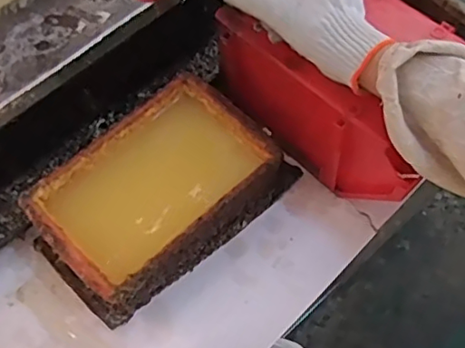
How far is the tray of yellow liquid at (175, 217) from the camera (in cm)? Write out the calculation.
Opposite edges: (56, 273), (252, 122)
Real size ~ 22.6 cm
Size in the image = sqrt((252 - 56)**2 + (273 - 122)**2) = 247 px
Focal length ~ 570 px
Depth = focal length * real size / size in the image = 570 * 22.6 / 247 = 52.2 cm
